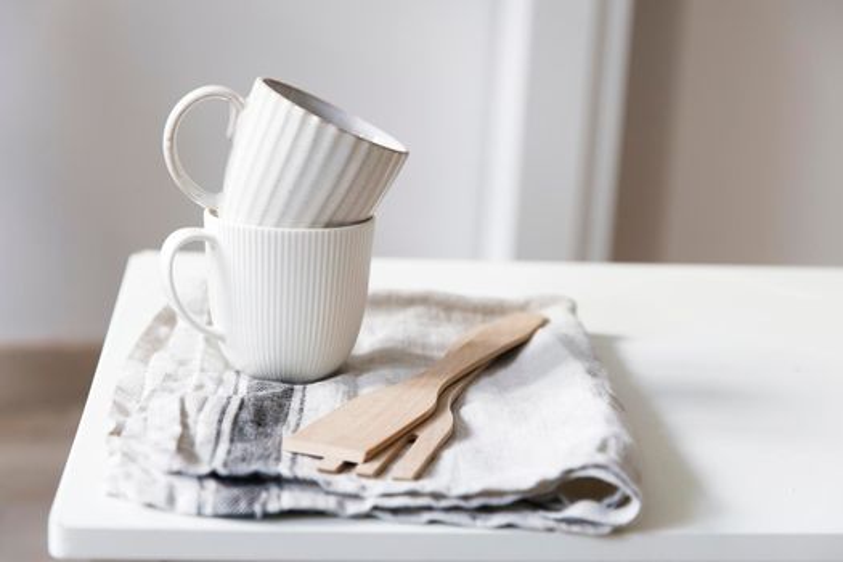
The real-world length of the white ceramic mug @ column 289, row 159 comes to approximately 12 cm.
The z-distance from the camera to the linen napkin is 87 cm.
